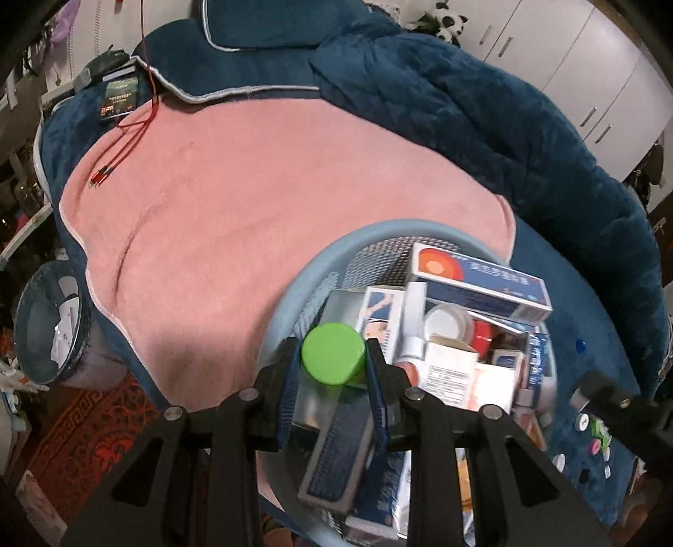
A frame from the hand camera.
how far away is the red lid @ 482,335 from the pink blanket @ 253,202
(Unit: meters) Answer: They're about 0.232 metres apart.
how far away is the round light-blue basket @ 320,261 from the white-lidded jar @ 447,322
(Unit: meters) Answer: They're about 0.096 metres apart.
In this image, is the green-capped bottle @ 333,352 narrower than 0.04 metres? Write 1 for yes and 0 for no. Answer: 1
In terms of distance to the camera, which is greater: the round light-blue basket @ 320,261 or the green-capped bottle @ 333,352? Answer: I'd go with the round light-blue basket.
